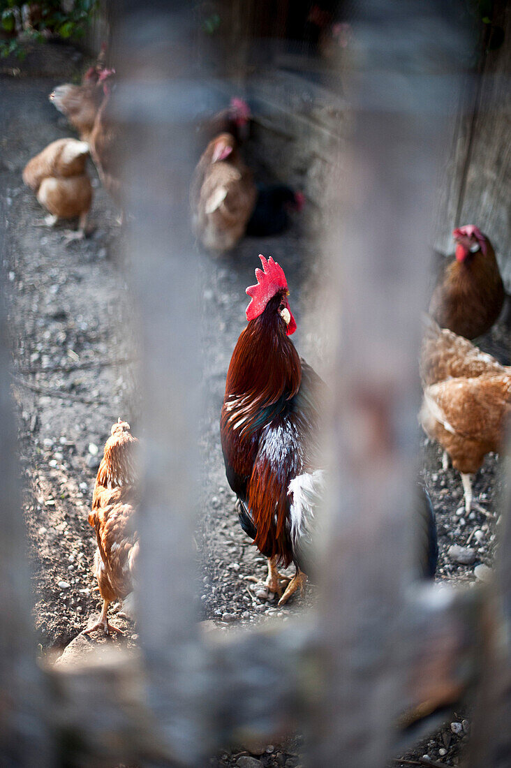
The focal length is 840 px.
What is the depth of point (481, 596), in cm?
76.2
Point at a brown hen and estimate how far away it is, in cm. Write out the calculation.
Pixel: (114, 521)
Endpoints: (108, 634), (119, 419)
Size in the image = sqrt((119 - 108)**2 + (634 - 419)**2) = 215 px
Real size ~ 32.8 cm
Depth = focal length * real size / size in the image = 840 * 32.8 / 215 = 128.1 cm
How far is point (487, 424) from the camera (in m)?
1.539
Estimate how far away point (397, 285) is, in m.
0.651
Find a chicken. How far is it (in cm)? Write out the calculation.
Pixel: (273, 431)
Endpoints: (260, 255), (282, 603)
Size in the image = sqrt((282 - 260)**2 + (603 - 255)**2) = 349 px
Real size ~ 54.9 cm
Depth = focal length * real size / size in the image = 840 * 54.9 / 349 = 132.1 cm
